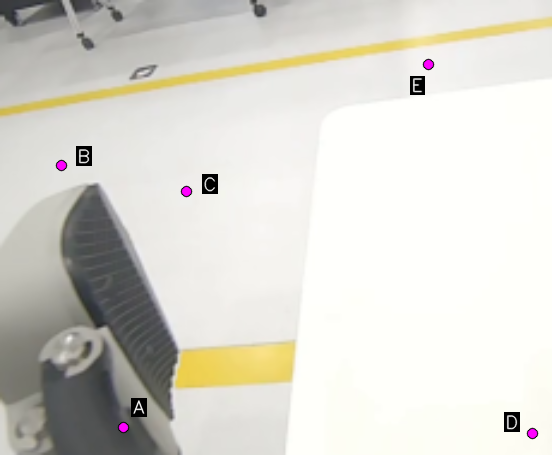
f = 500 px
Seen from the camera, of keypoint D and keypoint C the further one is keypoint C.
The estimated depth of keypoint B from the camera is 2.00 m.
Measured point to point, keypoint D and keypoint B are 2.01 m apart.
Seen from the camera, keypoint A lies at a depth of 0.08 m.
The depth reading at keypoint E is 1.80 m.
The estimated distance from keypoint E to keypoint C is 1.01 m.
